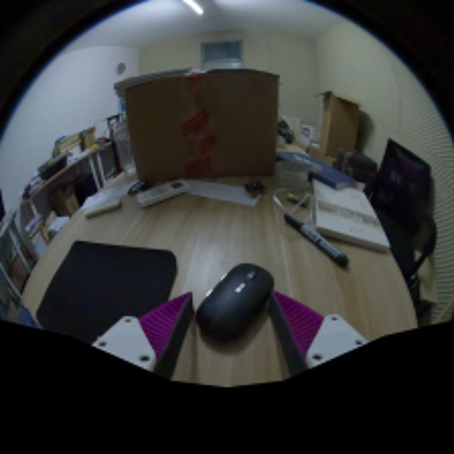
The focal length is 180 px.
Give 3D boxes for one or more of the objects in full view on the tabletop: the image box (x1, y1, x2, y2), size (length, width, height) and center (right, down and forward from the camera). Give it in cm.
1. black computer mouse: [197, 263, 274, 340]; [8.9, 5.0, 3.8]; [1.0, 8.2, 17.5] cm

